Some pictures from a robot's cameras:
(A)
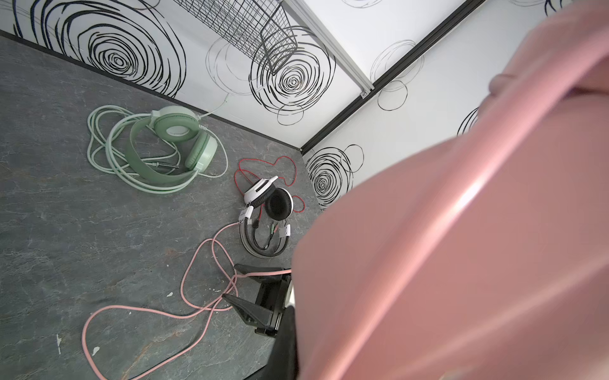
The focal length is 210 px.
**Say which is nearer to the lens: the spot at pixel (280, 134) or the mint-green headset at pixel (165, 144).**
the mint-green headset at pixel (165, 144)

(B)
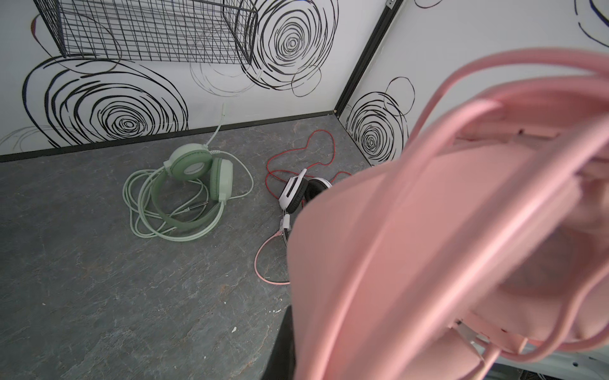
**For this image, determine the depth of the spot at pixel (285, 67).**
around 67.8cm

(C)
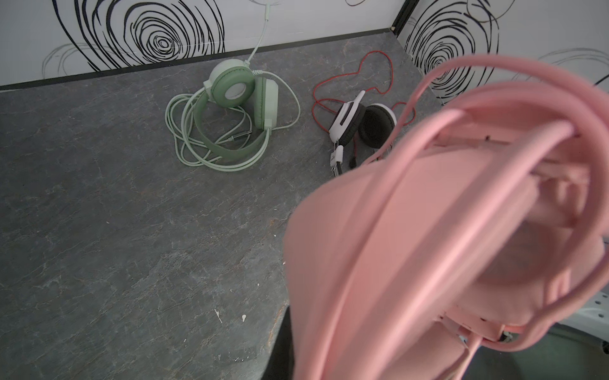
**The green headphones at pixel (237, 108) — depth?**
around 51.9cm

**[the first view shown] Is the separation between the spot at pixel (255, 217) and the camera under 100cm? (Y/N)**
Y

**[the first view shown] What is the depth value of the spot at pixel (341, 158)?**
around 100.3cm

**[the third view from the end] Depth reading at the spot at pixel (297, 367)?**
around 6.5cm

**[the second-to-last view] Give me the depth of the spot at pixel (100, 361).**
around 36.6cm

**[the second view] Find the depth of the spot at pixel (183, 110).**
around 62.4cm

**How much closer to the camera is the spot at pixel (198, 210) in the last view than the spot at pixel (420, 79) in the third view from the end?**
38.6cm

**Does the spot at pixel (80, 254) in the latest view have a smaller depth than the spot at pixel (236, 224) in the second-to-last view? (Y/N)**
Y

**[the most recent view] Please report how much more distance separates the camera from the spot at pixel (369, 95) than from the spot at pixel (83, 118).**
around 18.5cm

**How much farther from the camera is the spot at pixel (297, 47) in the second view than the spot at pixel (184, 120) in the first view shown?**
12.5cm

